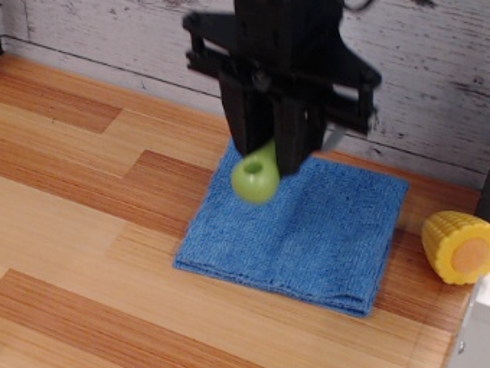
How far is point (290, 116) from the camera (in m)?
0.400
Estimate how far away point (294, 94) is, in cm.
39.6
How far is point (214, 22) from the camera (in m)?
0.416
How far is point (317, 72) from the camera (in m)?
0.381
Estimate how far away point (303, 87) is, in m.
0.395
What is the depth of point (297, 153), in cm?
41.6
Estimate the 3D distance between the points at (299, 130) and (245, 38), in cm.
4.9
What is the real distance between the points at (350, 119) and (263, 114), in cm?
6.0
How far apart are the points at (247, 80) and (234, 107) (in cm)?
1.6
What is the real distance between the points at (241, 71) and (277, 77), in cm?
1.7
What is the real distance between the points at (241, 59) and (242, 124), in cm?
3.3
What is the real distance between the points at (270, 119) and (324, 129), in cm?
3.3
